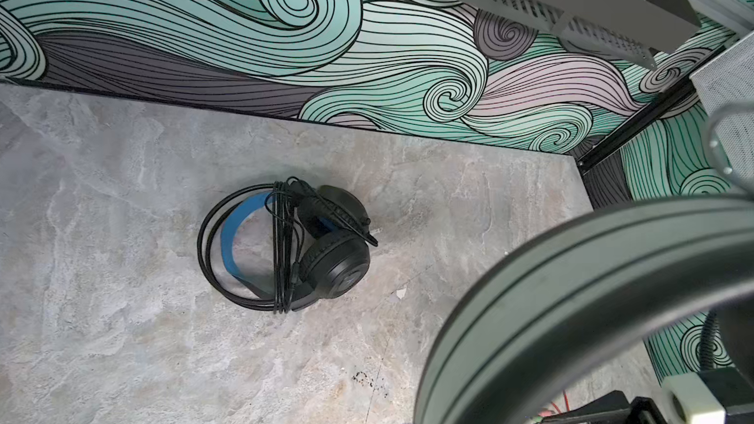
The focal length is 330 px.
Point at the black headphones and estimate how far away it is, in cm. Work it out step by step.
Position in the image: (331, 217)
Endpoints: (202, 271), (368, 216)
Size in the image = sqrt((368 - 202)^2 + (271 - 216)^2) = 175 px
Actual size ≈ 23.1 cm
Depth = focal length * actual size / size in the image = 330 * 23.1 / 175 = 43.6 cm
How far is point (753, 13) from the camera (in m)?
0.563
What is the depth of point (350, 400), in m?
0.459
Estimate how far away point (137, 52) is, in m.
0.457
